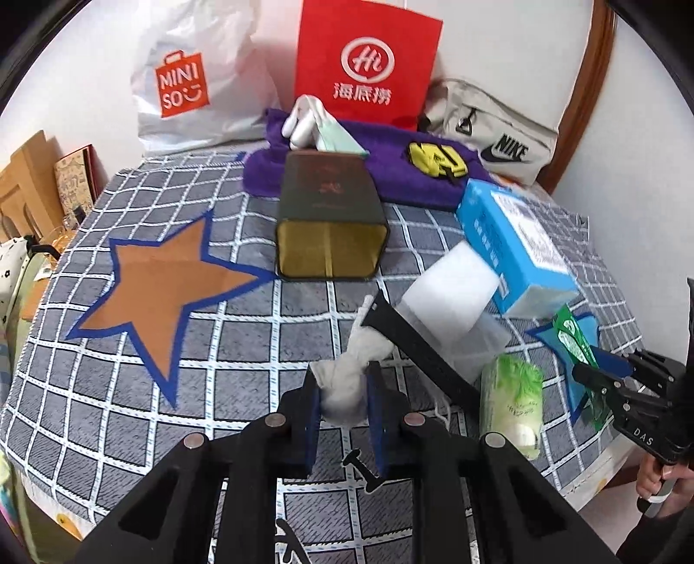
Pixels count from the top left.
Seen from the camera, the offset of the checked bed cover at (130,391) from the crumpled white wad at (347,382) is 15.1 centimeters to the left, 2.8 centimeters down and 2.4 centimeters forward.
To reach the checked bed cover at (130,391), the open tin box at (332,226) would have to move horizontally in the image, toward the left.
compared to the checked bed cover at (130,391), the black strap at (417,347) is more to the right in this shot.
